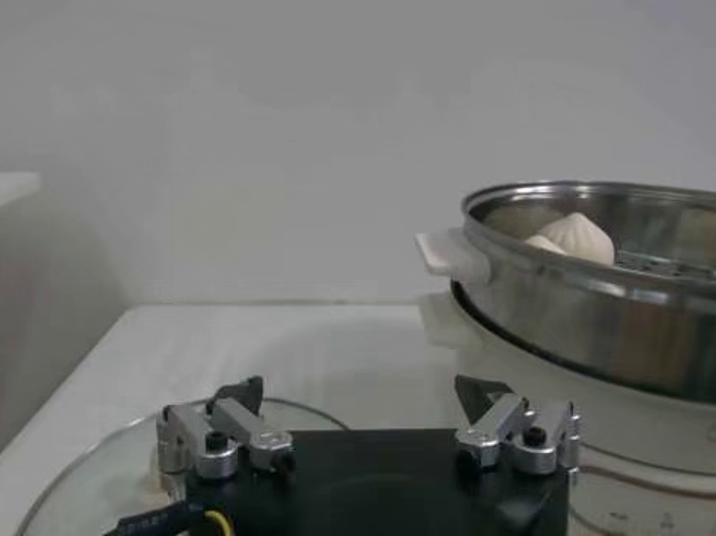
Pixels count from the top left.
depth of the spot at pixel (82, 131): 62.2 cm
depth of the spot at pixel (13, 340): 71.7 cm
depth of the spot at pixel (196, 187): 65.7 cm
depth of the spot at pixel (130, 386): 52.6 cm
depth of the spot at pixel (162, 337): 62.5 cm
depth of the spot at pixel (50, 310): 70.5 cm
